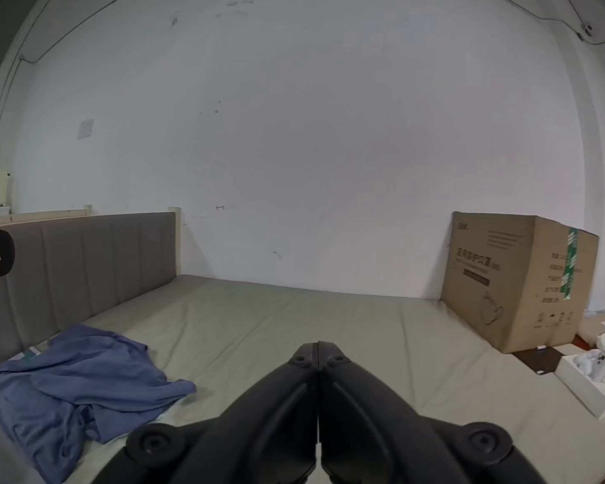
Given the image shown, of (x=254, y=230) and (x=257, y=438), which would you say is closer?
(x=257, y=438)

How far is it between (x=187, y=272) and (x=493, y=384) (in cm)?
149.5

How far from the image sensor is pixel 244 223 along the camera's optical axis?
1224 mm

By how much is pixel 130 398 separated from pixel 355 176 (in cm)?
120.2

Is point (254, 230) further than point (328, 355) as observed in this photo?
Yes

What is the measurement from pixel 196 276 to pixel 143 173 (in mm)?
749

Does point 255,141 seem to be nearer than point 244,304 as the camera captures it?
No

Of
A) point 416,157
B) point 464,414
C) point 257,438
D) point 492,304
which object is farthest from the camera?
point 416,157

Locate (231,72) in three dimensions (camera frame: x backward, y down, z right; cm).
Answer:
(-112.6, -98.6, -42.7)

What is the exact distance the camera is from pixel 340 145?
1.123 m

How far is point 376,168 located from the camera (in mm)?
1118

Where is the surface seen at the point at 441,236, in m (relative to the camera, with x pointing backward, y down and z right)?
(-1.124, -0.030, 0.738)

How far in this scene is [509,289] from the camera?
0.621 metres

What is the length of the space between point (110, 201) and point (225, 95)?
3.495ft

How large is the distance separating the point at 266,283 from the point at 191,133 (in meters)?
0.961

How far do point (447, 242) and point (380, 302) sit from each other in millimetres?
506

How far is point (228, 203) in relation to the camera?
4.001 feet

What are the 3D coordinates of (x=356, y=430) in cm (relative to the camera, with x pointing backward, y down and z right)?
(-5.9, 6.1, 1.7)

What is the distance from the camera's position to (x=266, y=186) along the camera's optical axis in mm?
1188

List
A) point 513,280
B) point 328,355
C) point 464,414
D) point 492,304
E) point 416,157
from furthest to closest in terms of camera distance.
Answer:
point 416,157 > point 492,304 > point 513,280 > point 464,414 > point 328,355

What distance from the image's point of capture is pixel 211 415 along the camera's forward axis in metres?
0.366

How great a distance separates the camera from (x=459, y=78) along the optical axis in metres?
0.974

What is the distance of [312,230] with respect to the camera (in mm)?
1191
